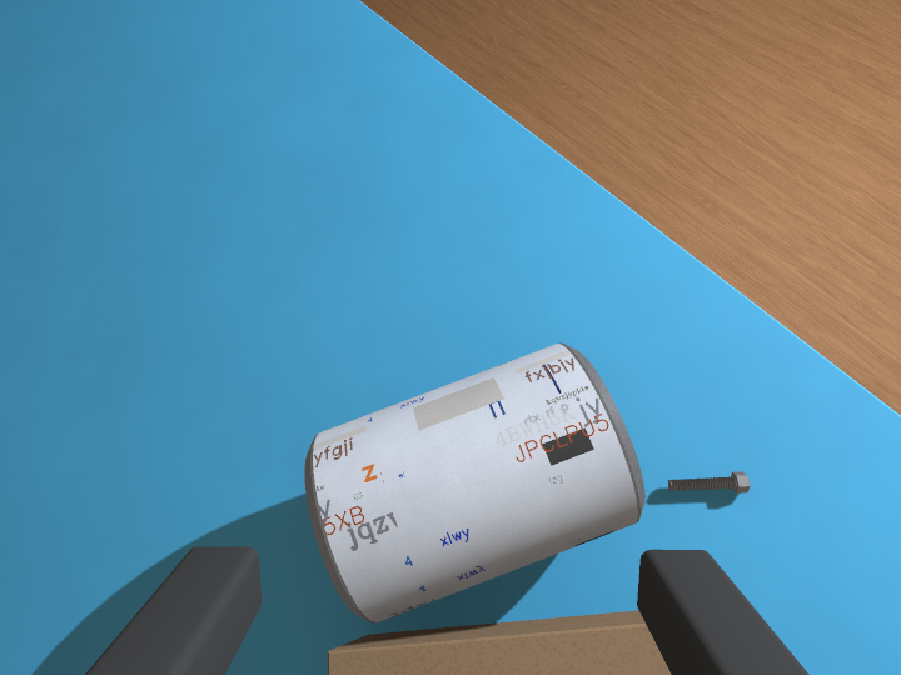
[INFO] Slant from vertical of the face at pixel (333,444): 50°
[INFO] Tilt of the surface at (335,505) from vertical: 90°
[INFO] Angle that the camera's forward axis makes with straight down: 24°
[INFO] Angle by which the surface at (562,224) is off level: 0°
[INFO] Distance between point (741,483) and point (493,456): 4.7 inches
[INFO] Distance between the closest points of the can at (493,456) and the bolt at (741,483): 0.9 inches
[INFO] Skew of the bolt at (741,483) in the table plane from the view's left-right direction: 2°
